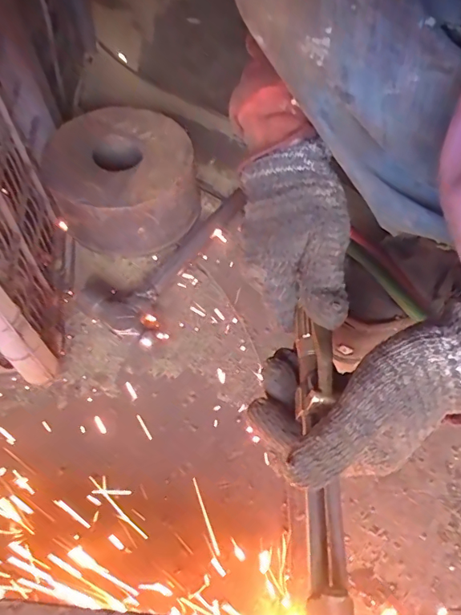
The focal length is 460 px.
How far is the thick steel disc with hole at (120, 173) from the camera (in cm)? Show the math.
Opposite edges: (43, 182), (196, 182)
Real span: about 18.8 cm
Span in pixels = 196 - 43 = 153 px
Depth = focal length * real span / span in pixels = 460 * 18.8 / 153 = 56.5 cm
